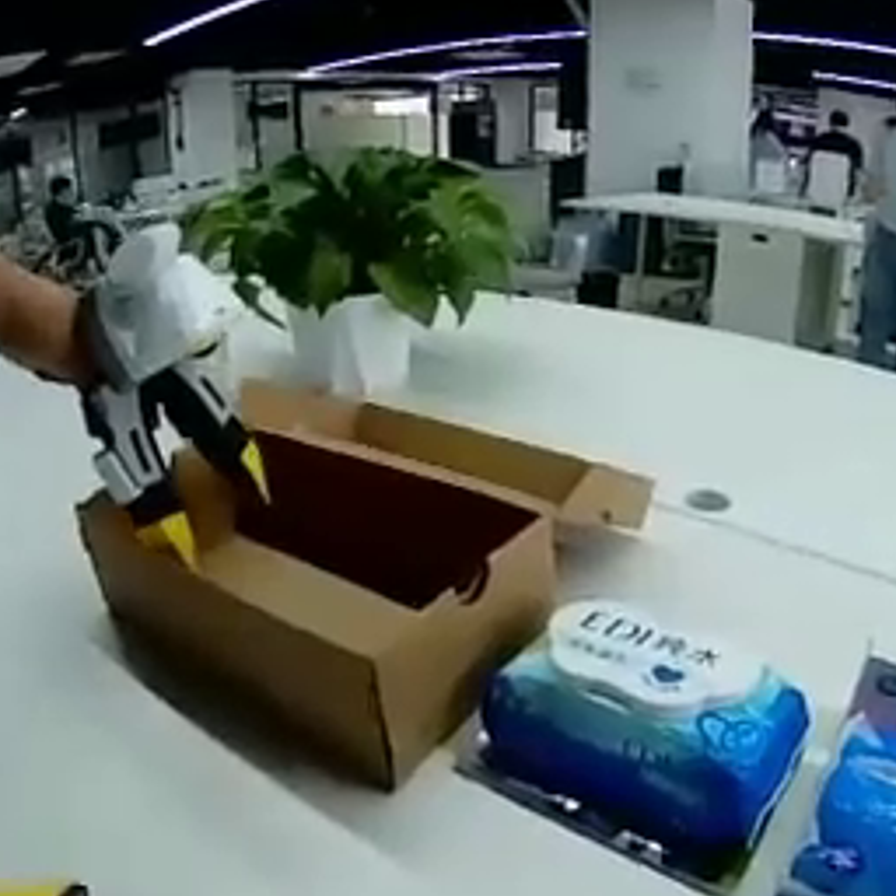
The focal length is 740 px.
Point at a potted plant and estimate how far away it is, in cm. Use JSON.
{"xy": [397, 232], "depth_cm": 73.5}
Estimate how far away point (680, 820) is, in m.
0.316
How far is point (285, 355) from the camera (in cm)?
102.8
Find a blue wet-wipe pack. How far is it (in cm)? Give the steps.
Pixel: (638, 719)
Opposite edges: (514, 658), (780, 793)
Size in the image = √((780 − 514)² + (793 − 658)²) = 298 px
Real size ≈ 14.2 cm
Distance from the camera = focal length × real size / size in the image = 740 × 14.2 / 298 = 35.3 cm
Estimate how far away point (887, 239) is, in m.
2.304
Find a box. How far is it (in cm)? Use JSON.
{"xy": [358, 600], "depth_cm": 50.0}
